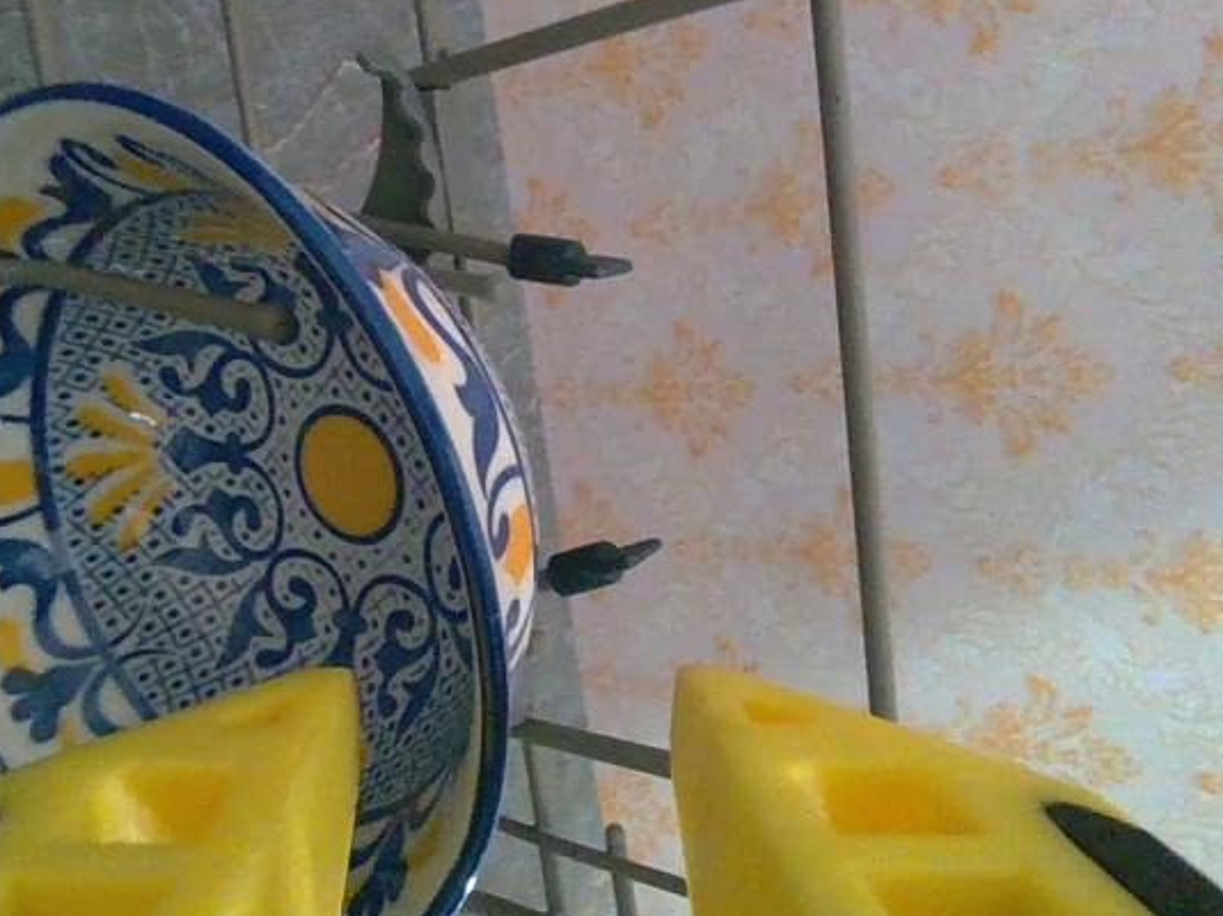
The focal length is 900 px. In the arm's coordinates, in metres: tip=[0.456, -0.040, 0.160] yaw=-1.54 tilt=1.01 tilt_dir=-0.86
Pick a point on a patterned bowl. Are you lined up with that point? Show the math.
Patterned bowl: at (168, 511)
Going straight down, the gripper lands at: (499, 705)
Gap right in the picture ≈ 0.016 m, after correcting for the viewing angle (in raw pixels, the point is left of the landing spot)
Gap up in the picture ≈ 0.018 m
Picture right, in the arm's axes = (cos(yaw), sin(yaw)) = (cos(-1.54), sin(-1.54)) = (0.031, -1.000)
Picture up, in the arm's axes = (-sin(yaw), cos(yaw)) = (1.000, 0.031)
Move = gap right × picture right + gap up × picture up = 0.016 × (0.031, -1.000) + 0.018 × (1.000, 0.031) = (0.018, -0.015) m
Goal = tip + move = (0.456, -0.040) + (0.018, -0.015) = (0.474, -0.055) m
Length of the move = √(0.018² + (-0.015)²) = 0.023 m
Lined up (within 0.02 m)? 0.023 ≥ 0.02, so no
